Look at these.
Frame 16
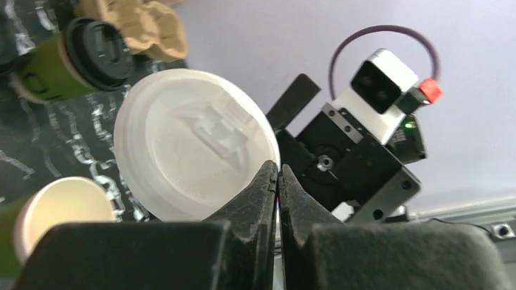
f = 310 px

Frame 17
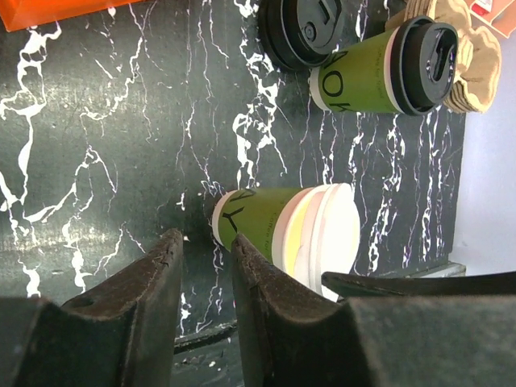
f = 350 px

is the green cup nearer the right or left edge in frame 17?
right
